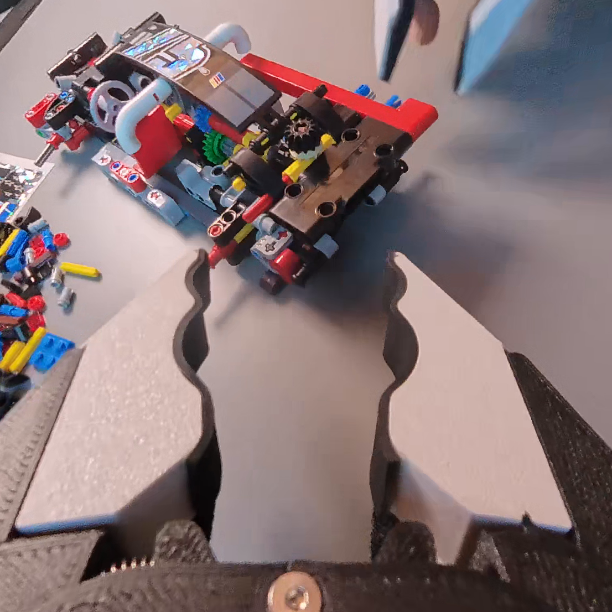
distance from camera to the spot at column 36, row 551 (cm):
5.9
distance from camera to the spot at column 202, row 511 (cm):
15.5
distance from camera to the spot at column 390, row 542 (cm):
6.0
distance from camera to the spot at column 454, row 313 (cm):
10.4
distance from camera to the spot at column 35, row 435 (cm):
7.4
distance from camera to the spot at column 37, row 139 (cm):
29.7
